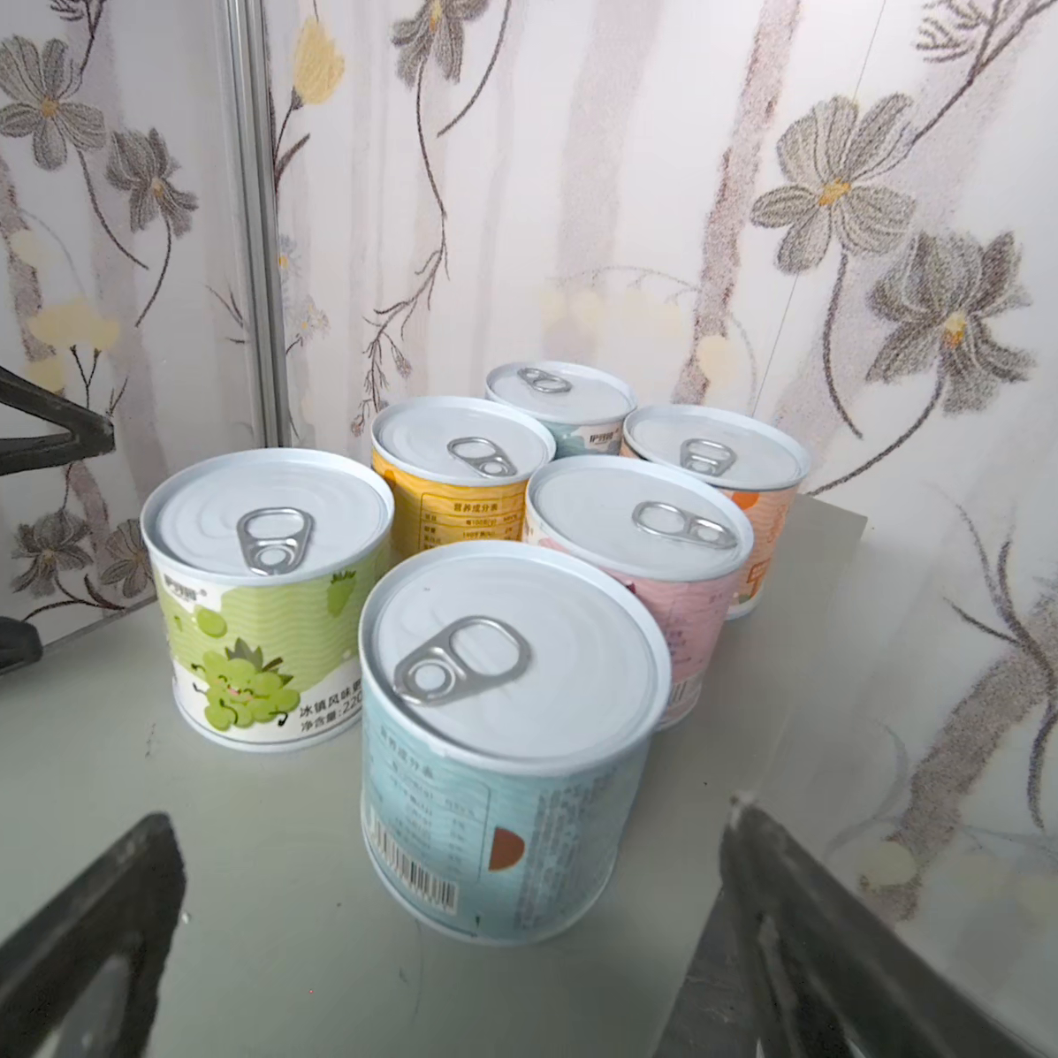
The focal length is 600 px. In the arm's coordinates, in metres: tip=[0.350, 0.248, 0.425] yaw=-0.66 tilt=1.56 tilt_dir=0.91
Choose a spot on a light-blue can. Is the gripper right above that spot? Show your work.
Light-blue can: at (505, 742)
Where the gripper would land: below the picture
Error right in the picture ≈ 0.013 m
Error up in the picture ≈ 0.028 m
Picture right, in the arm's axes = (cos(yaw), sin(yaw)) = (cos(-0.66), sin(-0.66)) = (0.790, -0.613)
Picture up, in the arm's axes = (-sin(yaw), cos(yaw)) = (0.613, 0.790)
Move = error right · picture right + error up · picture up = 0.013 · (0.790, -0.613) + 0.028 · (0.613, 0.790) = (0.027, 0.014) m
New position = tip + move = (0.350, 0.248) + (0.027, 0.014) = (0.377, 0.262) m
Length of the move = √(0.027² + 0.014²) = 0.030 m
Lined up (within 0.02 m)? 0.030 ≥ 0.02, so no
